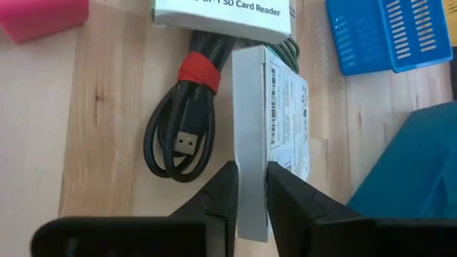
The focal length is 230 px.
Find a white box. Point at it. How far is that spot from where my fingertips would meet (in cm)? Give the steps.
Where the fingertips would meet: pixel (251, 169), depth ≈ 10.9 cm
White box: pixel (254, 20), depth ≈ 13.8 cm
Ahead = object depth − fingertip depth = 13.8 − 10.9 = 2.9 cm
Right of the fingertips ≈ 0.5 cm
Down from the fingertips ≈ -8.4 cm
Total distance = √(ahead² + right² + down²) = √(2.9² + 0.5² + (-8.4)²) = 8.9 cm
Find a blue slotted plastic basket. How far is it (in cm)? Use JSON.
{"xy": [402, 41], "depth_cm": 30.7}
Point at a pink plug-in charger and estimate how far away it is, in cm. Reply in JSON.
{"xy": [32, 18], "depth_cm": 10.6}
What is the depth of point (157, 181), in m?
0.150
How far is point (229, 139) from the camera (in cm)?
18.0
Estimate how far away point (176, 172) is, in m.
0.132
